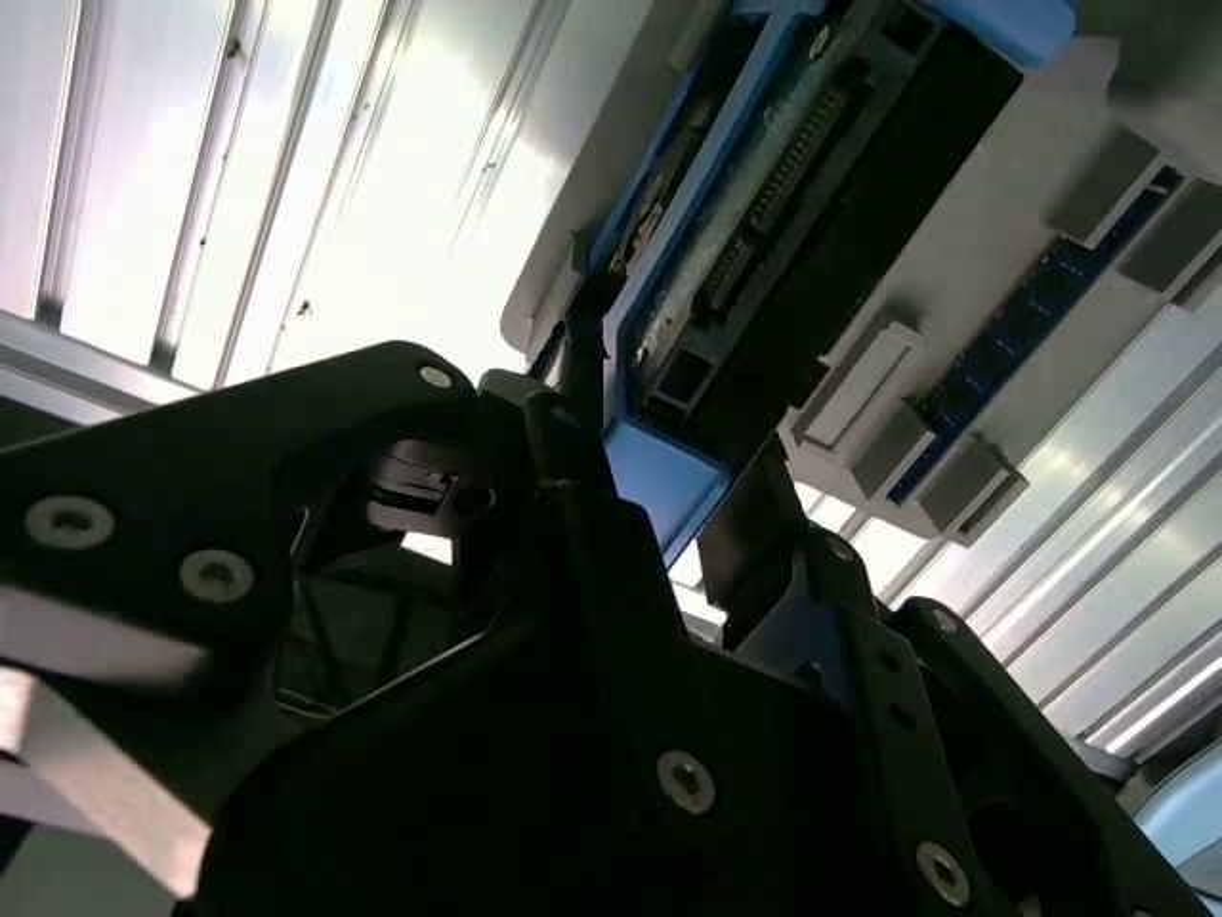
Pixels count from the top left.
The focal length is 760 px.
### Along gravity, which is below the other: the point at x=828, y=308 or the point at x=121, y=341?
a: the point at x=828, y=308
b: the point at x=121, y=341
b

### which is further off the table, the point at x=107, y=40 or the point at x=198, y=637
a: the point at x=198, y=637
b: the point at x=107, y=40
a

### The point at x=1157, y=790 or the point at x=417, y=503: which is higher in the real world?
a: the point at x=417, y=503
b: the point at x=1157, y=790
a

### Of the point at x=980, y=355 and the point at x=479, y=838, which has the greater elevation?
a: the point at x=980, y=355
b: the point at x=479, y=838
b

